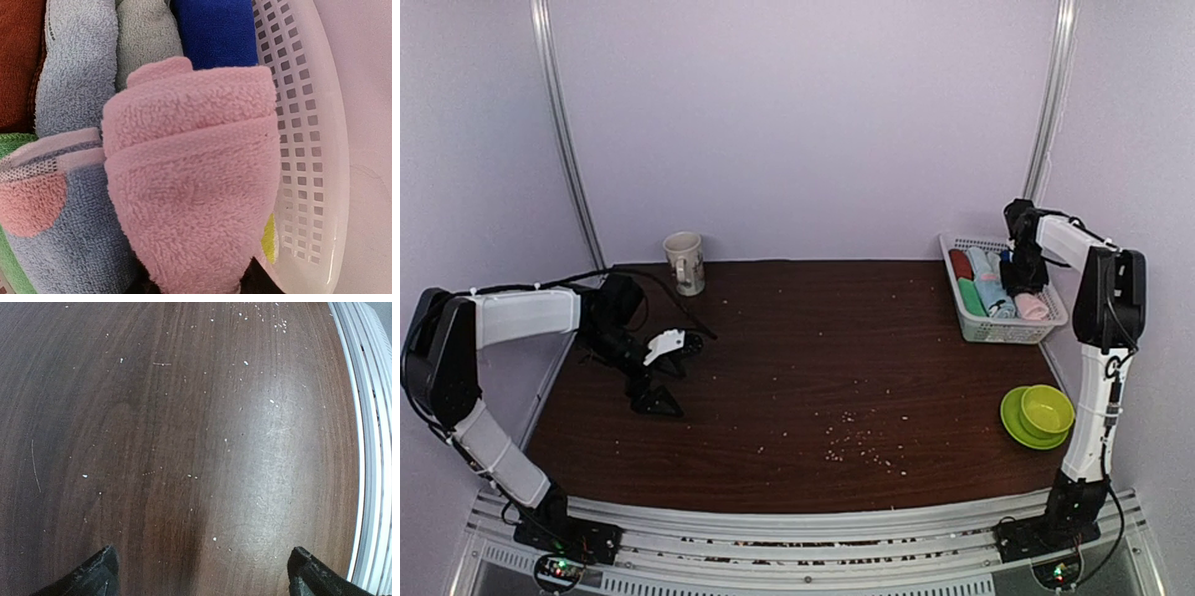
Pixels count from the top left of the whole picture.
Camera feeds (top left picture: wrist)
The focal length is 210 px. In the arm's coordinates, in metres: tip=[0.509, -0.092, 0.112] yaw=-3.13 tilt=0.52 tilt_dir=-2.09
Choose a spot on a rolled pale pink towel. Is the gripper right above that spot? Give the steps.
Rolled pale pink towel: at (190, 202)
Going straight down, the gripper lands at: (202, 256)
Error right in the picture ≈ -0.013 m
Error up in the picture ≈ 0.037 m
Picture right, in the arm's axes = (cos(yaw), sin(yaw)) = (cos(-3.13), sin(-3.13)) = (-1.000, -0.012)
Picture up, in the arm's axes = (-sin(yaw), cos(yaw)) = (0.012, -1.000)
Move = error right × picture right + error up × picture up = -0.013 × (-1.000, -0.012) + 0.037 × (0.012, -1.000) = (0.013, -0.037) m
New position = tip + move = (0.509, -0.092) + (0.013, -0.037) = (0.522, -0.129) m
Length of the move = √(0.013² + (-0.037)²) = 0.039 m
Lined up (within 0.02 m)? 0.039 ≥ 0.02, so no
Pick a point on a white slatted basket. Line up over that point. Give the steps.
White slatted basket: at (306, 122)
Going straight down, the gripper lands at: (202, 256)
Error right in the picture ≈ 0.077 m
Error up in the picture ≈ 0.070 m
Picture right, in the arm's axes = (cos(yaw), sin(yaw)) = (cos(-3.13), sin(-3.13)) = (-1.000, -0.012)
Picture up, in the arm's axes = (-sin(yaw), cos(yaw)) = (0.012, -1.000)
Move = error right × picture right + error up × picture up = 0.077 × (-1.000, -0.012) + 0.070 × (0.012, -1.000) = (-0.076, -0.071) m
New position = tip + move = (0.509, -0.092) + (-0.076, -0.071) = (0.433, -0.163) m
Length of the move = √((-0.076)² + (-0.071)²) = 0.104 m
Lined up before the move (within 0.02 m)? 0.104 ≥ 0.02, so no
